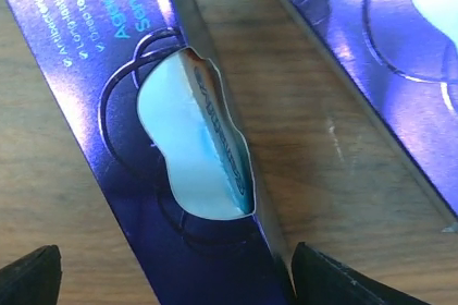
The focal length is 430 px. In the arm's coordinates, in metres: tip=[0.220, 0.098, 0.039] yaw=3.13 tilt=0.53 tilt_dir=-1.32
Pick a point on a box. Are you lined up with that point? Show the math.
Box: at (103, 8)
Spot straight below the gripper: (175, 254)
Gap right in the image ≈ -0.014 m
Gap up in the image ≈ 0.077 m
Image right, in the arm's axes = (cos(yaw), sin(yaw)) = (cos(3.13), sin(3.13)) = (-1.000, 0.012)
Image up, in the arm's axes = (-sin(yaw), cos(yaw)) = (-0.012, -1.000)
Move = gap right × image right + gap up × image up = -0.014 × (-1.000, 0.012) + 0.077 × (-0.012, -1.000) = (0.013, -0.077) m
New position = tip + move = (0.220, 0.098) + (0.013, -0.077) = (0.233, 0.021) m
Distance to move = √(0.013² + (-0.077)²) = 0.078 m
Lined up (within 0.02 m)? 0.078 ≥ 0.02, so no
